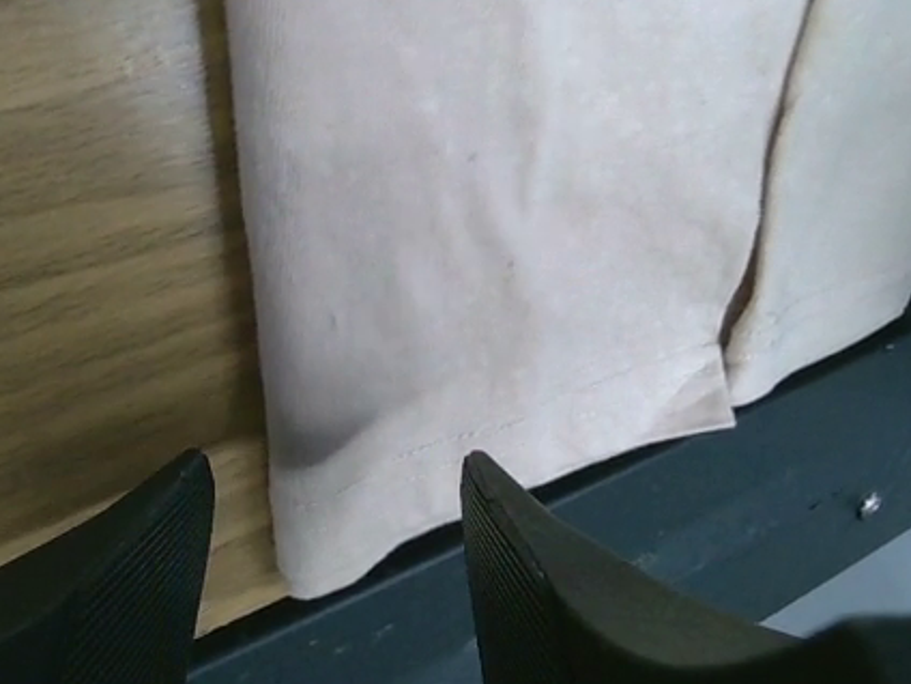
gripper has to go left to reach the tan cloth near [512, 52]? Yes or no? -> no
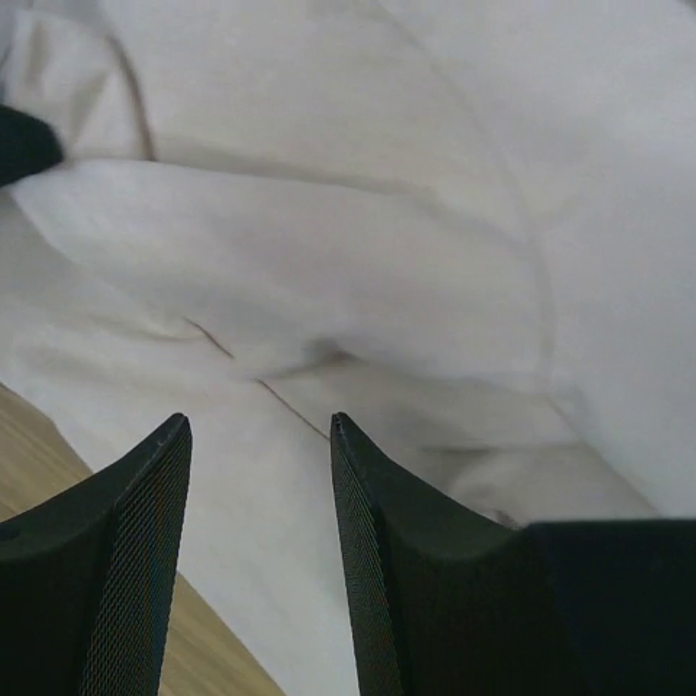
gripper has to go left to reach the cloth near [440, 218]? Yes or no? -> no
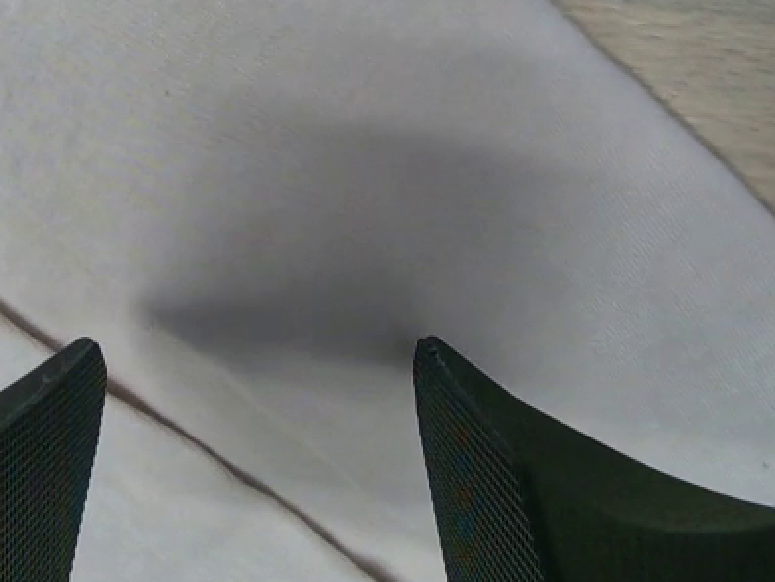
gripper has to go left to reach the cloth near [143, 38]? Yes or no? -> yes
